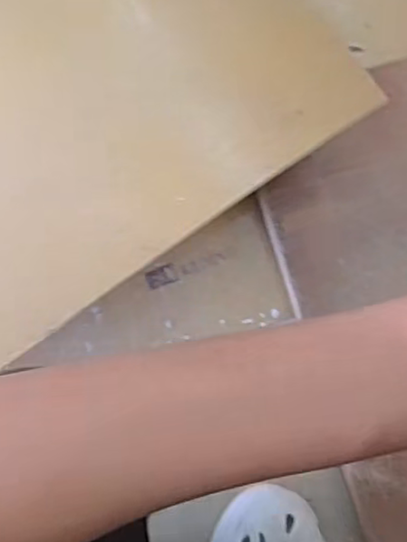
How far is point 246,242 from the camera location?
2.102 feet

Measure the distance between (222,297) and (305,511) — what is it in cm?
21.5

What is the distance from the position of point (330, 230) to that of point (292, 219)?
0.040m

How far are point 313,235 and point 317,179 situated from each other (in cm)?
5.8

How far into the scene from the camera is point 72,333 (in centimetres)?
59.9

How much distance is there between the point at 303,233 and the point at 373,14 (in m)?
0.276

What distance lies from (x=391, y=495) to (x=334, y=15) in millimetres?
505

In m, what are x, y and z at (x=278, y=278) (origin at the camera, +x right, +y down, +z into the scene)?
(0.075, 0.008, 0.630)

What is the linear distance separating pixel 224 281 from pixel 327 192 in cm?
13.8

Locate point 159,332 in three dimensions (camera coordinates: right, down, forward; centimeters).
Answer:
(-4.4, 6.1, 61.2)

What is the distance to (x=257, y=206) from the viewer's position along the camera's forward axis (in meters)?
0.645

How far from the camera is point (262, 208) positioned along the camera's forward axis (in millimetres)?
631

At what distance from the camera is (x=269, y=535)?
571 mm

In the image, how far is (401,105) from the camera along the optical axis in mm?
647

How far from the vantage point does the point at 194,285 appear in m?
0.626

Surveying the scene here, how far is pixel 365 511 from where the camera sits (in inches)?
24.28

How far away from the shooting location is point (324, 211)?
634mm

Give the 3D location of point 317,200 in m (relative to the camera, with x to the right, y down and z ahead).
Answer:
(0.114, -0.071, 0.635)
